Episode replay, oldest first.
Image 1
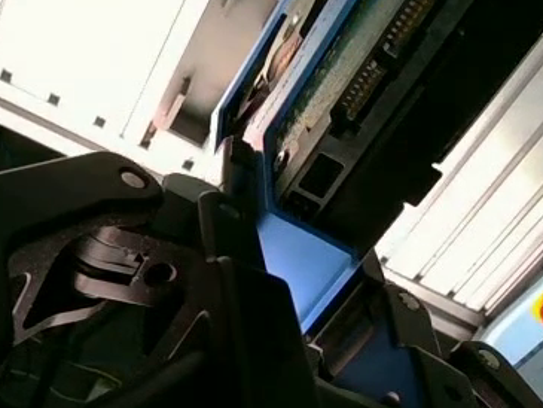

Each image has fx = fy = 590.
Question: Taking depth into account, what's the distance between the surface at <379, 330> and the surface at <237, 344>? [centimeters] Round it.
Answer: Around 5cm

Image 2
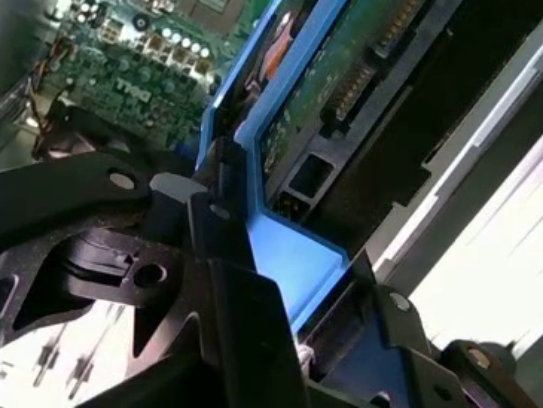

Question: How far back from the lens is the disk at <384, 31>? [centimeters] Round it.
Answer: Around 12cm

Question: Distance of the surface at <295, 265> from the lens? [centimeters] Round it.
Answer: Around 13cm

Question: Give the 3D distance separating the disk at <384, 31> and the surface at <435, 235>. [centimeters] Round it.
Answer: Around 22cm

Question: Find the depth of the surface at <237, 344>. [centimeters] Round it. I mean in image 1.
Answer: Around 8cm

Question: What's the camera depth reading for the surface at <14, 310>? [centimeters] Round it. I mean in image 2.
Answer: Around 9cm

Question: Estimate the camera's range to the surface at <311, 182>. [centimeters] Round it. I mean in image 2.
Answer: Around 14cm

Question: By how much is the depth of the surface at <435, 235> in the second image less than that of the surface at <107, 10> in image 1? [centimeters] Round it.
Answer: 12cm

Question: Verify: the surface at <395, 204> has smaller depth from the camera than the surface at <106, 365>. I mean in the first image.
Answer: Yes

